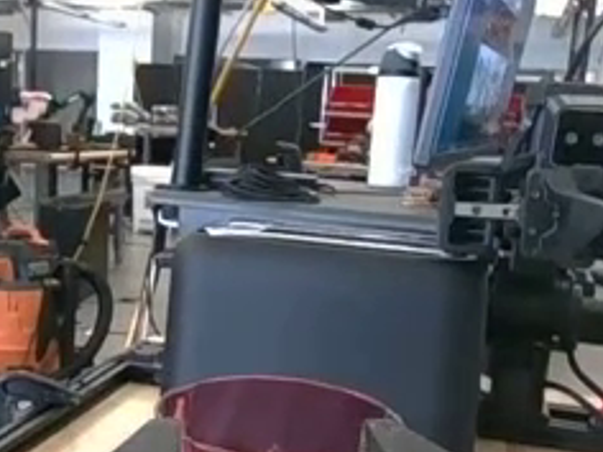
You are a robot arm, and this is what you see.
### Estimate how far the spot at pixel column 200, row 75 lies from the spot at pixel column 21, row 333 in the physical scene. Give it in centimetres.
209 centimetres

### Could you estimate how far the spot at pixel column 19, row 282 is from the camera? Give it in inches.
122 inches

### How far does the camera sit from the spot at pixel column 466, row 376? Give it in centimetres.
61 centimetres

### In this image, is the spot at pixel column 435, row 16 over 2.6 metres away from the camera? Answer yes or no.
no

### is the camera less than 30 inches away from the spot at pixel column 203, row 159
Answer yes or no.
no

